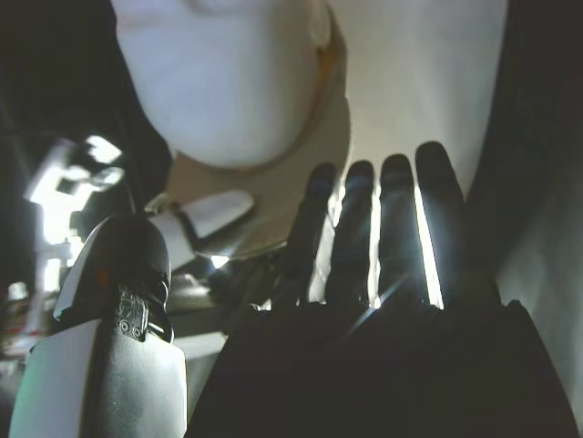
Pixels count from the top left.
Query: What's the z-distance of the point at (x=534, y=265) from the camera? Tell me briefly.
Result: Close to 527 mm.
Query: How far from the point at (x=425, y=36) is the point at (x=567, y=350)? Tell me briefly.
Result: It comes to 588 mm.
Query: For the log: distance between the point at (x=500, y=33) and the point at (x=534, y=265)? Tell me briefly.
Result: 407 mm
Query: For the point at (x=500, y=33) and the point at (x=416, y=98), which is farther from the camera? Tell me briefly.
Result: My answer is the point at (x=416, y=98).
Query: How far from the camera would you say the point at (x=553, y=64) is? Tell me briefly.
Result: Depth: 379 mm.
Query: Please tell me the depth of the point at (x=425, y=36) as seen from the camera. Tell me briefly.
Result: Approximately 396 mm.
